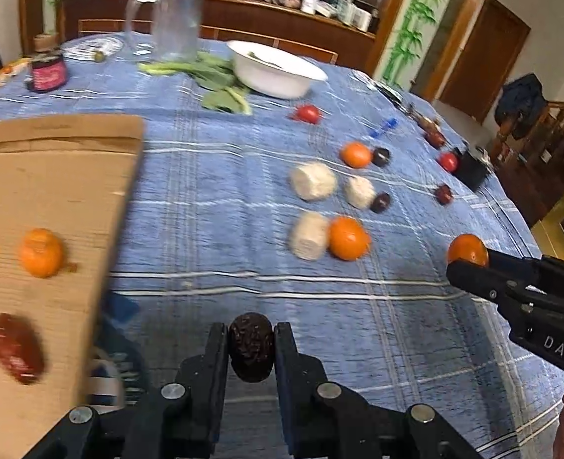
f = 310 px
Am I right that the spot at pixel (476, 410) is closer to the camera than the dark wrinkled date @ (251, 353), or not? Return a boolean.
False
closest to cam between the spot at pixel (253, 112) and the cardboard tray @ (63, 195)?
cardboard tray @ (63, 195)
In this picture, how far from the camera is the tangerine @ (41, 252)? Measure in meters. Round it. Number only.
0.14
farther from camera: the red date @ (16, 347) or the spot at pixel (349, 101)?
spot at pixel (349, 101)
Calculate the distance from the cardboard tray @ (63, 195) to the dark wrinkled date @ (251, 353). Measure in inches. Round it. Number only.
8
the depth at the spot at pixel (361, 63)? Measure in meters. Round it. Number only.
0.92
